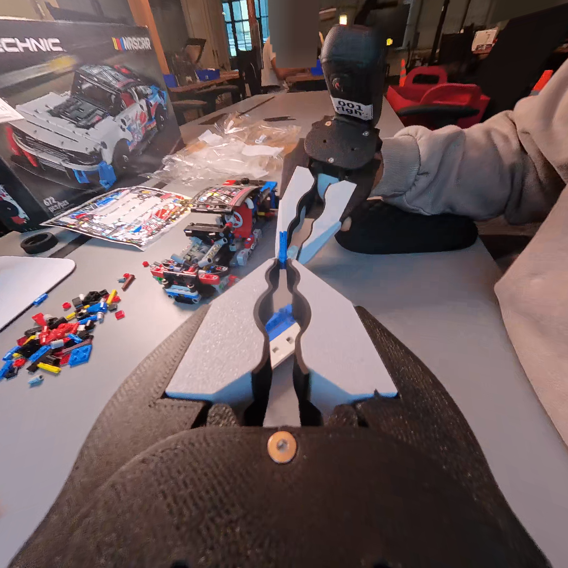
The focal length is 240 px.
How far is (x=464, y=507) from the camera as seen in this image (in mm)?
42

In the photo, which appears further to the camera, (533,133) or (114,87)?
(114,87)

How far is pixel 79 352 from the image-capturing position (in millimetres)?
228

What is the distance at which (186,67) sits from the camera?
8.461 feet

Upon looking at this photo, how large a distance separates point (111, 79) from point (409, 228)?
61.0 centimetres

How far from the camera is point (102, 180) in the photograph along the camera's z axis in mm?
484

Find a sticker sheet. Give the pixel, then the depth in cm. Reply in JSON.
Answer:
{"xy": [123, 215], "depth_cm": 40.6}

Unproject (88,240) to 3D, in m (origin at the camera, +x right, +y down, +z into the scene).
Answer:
(-0.317, -0.070, 0.388)

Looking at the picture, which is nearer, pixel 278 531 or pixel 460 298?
pixel 278 531

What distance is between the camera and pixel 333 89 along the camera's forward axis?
199mm

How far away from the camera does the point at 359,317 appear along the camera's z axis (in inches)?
3.56

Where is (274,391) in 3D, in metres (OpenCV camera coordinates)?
(-0.008, 0.087, 0.193)

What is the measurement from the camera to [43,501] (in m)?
0.15

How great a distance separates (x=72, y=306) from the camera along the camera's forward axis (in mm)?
279

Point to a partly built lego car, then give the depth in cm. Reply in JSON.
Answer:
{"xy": [215, 243], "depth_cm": 29.5}

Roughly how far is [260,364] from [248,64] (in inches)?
143.48

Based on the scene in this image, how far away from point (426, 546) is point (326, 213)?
227 millimetres

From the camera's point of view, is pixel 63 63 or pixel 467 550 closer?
pixel 467 550

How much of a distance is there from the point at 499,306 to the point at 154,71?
770 millimetres
